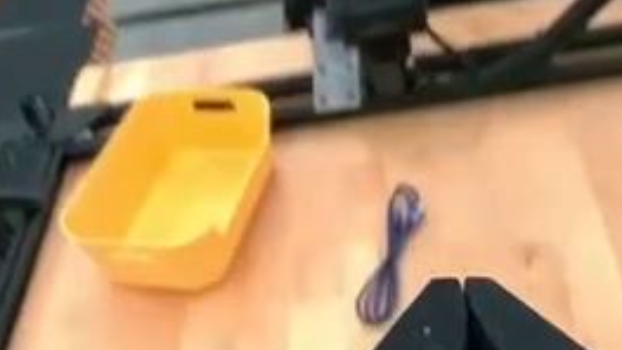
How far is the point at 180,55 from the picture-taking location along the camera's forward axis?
0.972 metres

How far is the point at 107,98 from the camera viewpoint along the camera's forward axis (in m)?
0.943

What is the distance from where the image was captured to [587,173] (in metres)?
0.687

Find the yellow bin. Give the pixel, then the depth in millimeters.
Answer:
[169,188], 798 millimeters

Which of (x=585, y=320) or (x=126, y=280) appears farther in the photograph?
(x=126, y=280)

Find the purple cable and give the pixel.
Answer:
[396, 247]

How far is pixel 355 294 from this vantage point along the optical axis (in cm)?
65.1

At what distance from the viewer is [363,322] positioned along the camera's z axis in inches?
24.77

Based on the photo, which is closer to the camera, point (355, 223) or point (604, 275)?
point (604, 275)

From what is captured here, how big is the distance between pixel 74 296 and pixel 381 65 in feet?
1.209

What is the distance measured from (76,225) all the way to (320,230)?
0.697ft

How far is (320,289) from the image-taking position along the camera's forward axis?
2.178 feet

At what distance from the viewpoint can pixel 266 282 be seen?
685 mm

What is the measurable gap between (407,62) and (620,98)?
22.1 centimetres

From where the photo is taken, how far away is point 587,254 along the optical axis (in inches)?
24.59

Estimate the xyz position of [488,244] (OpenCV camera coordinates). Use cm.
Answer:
(15.6, 6.1, 65.5)

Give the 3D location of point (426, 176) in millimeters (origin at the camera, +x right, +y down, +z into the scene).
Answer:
(113, 1, 731)

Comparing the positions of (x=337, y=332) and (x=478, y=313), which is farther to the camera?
(x=337, y=332)

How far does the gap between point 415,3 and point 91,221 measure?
0.357 meters
